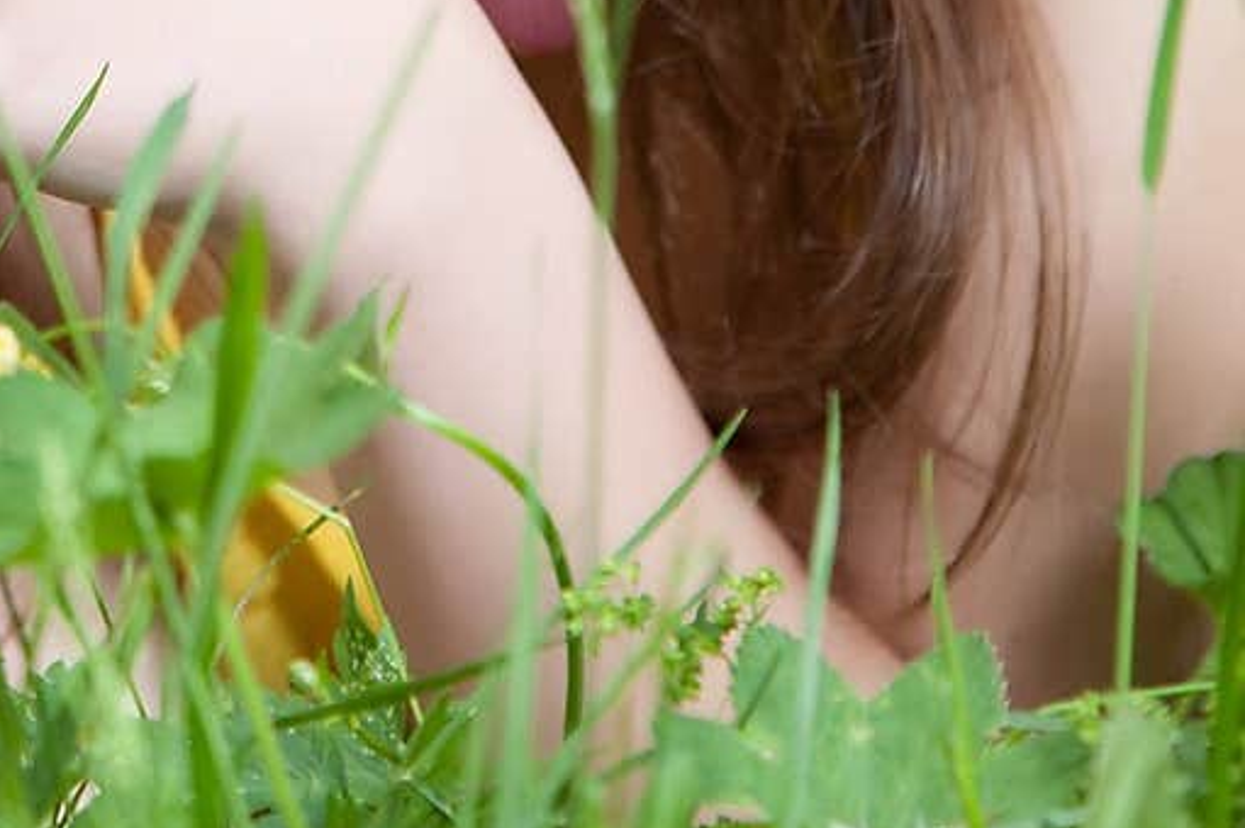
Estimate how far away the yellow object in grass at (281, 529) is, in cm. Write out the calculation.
Edge pixels: (148, 233), (306, 669)
Actual size ≈ 7.8 cm
Apparent size = √((306 - 148)² + (669 - 233)²) = 464 px
Focal length ≈ 8070 px
Depth = focal length · actual size / apparent size = 8070 · 7.8 / 464 = 135.7 cm
